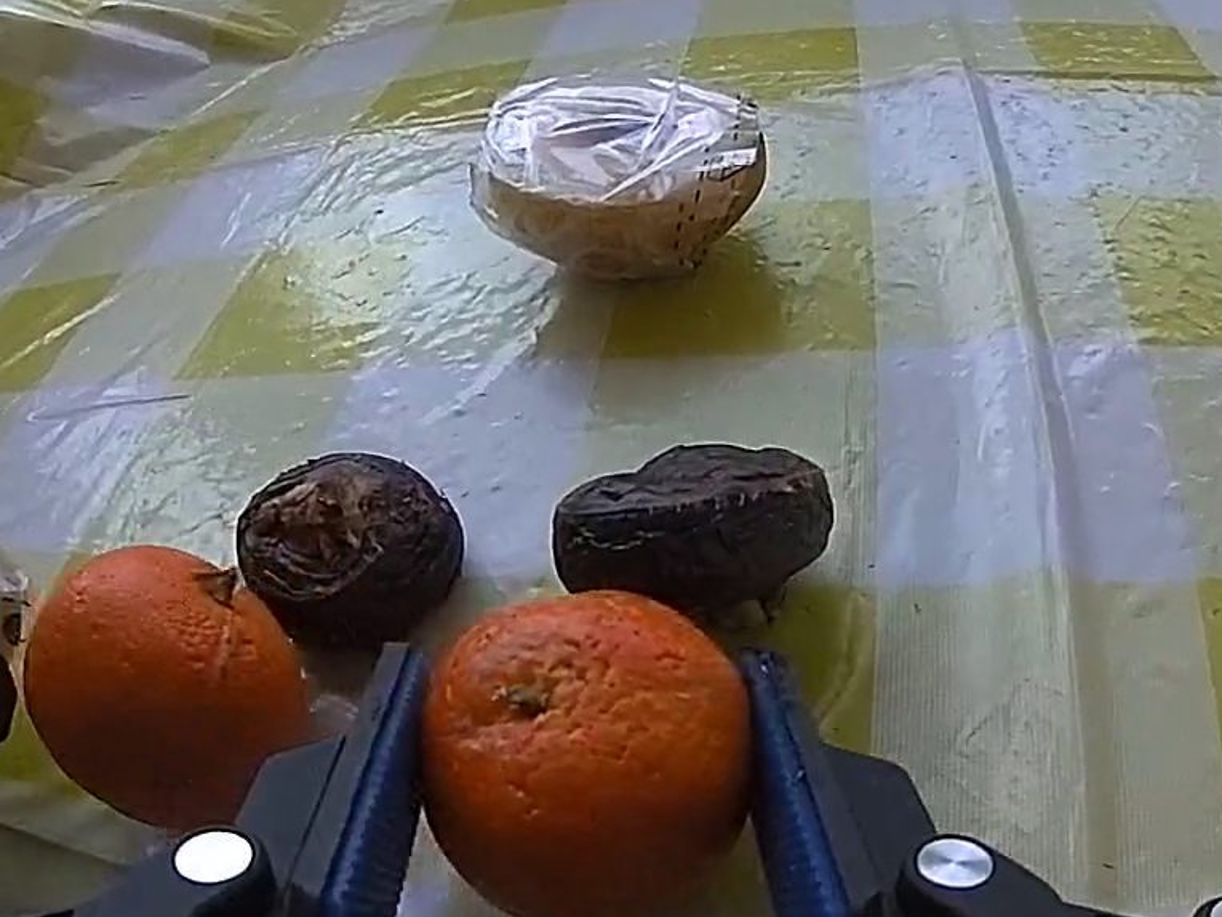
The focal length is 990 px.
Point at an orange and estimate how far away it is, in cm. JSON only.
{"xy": [589, 732], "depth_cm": 9.9}
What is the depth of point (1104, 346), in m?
0.176
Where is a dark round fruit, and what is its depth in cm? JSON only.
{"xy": [349, 544], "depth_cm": 15.8}
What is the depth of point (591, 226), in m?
0.198
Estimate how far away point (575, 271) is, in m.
0.231
